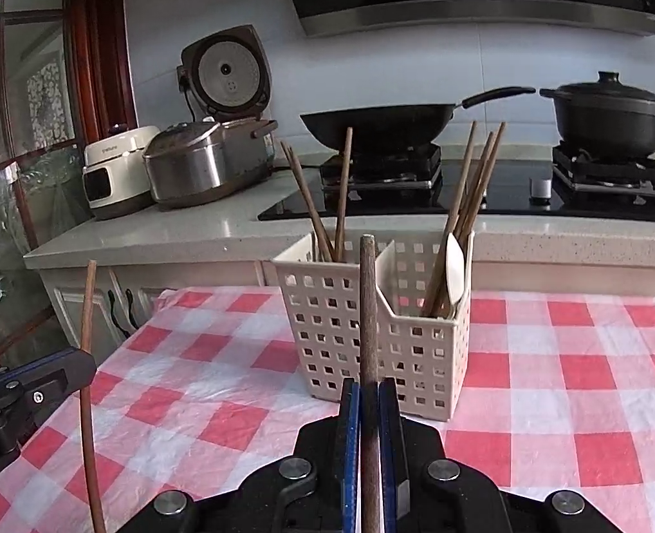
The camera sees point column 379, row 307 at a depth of 29.3 centimeters.
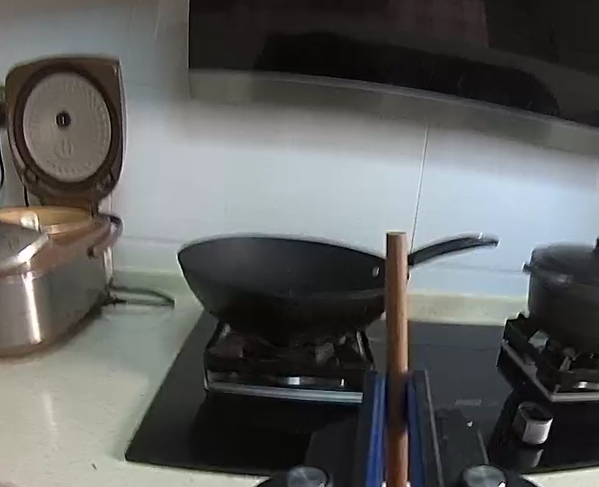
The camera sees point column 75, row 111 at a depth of 77.8 centimeters.
